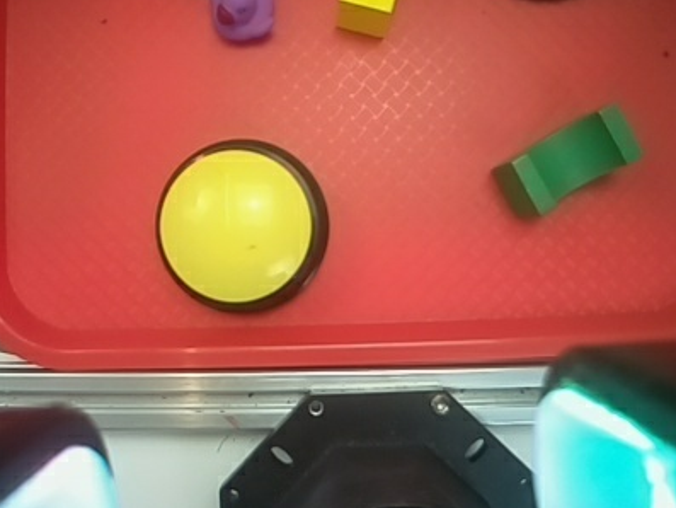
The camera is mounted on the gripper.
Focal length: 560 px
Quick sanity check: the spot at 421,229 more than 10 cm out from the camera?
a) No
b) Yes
b
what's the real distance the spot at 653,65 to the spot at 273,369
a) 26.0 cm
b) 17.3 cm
a
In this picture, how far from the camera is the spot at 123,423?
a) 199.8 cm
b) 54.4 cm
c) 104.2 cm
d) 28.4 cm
d
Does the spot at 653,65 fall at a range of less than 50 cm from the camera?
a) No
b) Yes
b
